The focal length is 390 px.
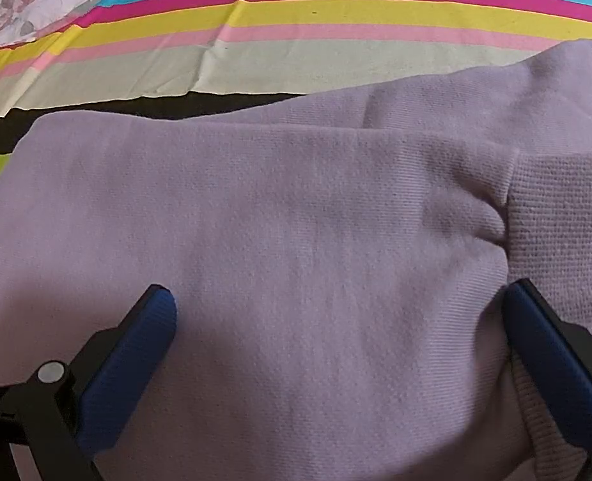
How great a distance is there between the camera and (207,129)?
168mm

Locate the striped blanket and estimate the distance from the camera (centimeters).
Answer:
(278, 15), 26.1 centimeters

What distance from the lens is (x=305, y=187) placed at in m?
0.145

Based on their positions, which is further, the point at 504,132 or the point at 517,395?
the point at 504,132

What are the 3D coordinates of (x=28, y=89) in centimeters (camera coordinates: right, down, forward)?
(-23.3, -11.5, 26.2)

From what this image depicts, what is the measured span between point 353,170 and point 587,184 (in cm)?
8.6

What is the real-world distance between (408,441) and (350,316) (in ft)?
0.141

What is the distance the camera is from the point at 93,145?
0.584 ft

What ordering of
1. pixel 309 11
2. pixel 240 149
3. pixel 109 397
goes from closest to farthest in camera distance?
pixel 109 397 → pixel 240 149 → pixel 309 11

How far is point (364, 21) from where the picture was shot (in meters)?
0.242

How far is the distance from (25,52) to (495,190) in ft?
1.445

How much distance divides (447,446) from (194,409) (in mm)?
77

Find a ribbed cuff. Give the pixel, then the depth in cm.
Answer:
[591,218], 10.7 cm

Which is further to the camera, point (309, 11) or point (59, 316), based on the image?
point (309, 11)

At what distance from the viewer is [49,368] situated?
7.8cm

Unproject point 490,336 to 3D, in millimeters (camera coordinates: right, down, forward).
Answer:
(61, 33, 113)

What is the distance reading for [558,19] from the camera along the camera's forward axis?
0.760 feet

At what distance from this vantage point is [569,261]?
0.360 feet

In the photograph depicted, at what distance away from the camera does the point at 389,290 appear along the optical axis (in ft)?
0.398
